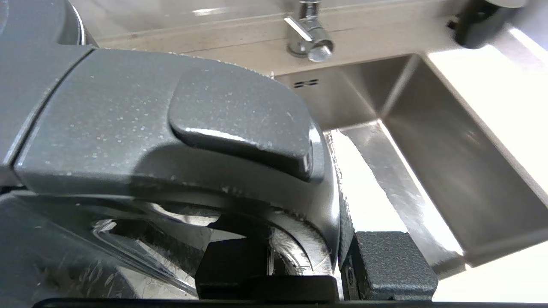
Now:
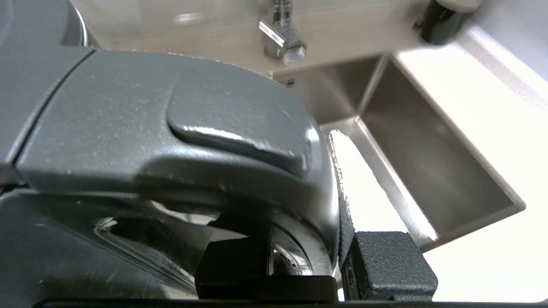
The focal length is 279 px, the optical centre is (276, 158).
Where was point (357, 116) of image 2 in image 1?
[380, 119]
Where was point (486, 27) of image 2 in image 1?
[527, 30]
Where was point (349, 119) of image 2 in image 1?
[371, 122]
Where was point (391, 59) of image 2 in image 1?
[422, 59]
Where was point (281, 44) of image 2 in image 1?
[307, 42]
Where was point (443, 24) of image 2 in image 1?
[480, 25]
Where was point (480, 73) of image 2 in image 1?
[520, 77]
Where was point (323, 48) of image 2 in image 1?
[348, 46]
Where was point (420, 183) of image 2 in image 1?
[446, 193]
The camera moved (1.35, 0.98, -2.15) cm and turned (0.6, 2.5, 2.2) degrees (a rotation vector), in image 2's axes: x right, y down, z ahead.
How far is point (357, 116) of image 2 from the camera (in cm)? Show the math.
In image 1: (380, 119)
Lens distortion: small
With the camera's turn undone = (380, 119) rotated by (-0.6, -2.5, -2.2) degrees = (365, 119)
Shift in x = 365 - 357 = 8 px, too small to triangulate
Estimated depth ~ 72.8 cm
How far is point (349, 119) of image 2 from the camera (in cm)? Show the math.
In image 1: (371, 122)
Lens distortion: small
With the camera's turn undone = (371, 122) rotated by (-0.6, -2.5, -2.2) degrees = (356, 122)
Shift in x = 356 - 349 = 7 px, too small to triangulate
Estimated depth ~ 73.4 cm
